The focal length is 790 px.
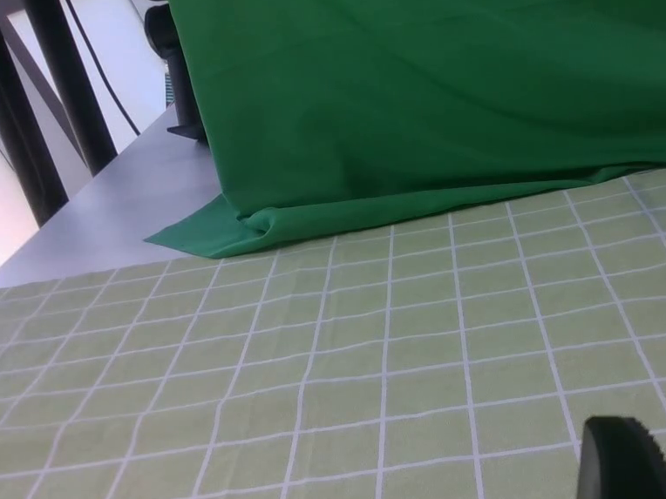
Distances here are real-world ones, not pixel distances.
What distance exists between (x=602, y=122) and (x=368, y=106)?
17.9 centimetres

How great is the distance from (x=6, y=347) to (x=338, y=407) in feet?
0.944

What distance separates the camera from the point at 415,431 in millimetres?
382

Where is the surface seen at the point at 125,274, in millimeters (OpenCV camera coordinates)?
(-165, 21, 658)

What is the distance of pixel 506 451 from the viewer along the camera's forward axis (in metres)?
0.350

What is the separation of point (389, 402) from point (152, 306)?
9.62 inches

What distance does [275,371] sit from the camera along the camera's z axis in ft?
1.529

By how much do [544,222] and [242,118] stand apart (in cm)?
24.5

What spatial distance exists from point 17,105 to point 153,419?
0.647m

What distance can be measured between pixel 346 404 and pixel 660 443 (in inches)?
6.40

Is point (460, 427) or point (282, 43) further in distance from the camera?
point (282, 43)

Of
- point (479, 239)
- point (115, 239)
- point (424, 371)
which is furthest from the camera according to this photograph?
point (115, 239)

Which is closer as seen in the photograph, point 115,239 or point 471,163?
point 471,163

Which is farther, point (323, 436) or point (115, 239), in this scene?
point (115, 239)

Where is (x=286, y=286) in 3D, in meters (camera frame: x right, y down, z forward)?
(-0.033, 0.026, 0.566)

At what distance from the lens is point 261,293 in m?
0.567

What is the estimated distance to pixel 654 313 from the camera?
417 mm

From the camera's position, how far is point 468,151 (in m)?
0.611

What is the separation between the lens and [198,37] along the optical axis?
59.9cm

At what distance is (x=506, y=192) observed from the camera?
607mm

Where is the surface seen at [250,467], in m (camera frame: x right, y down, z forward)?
(-0.040, 0.107, 0.390)

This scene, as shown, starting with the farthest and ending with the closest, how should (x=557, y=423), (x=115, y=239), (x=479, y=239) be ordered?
(x=115, y=239)
(x=479, y=239)
(x=557, y=423)

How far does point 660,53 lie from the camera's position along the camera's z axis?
1.836 feet
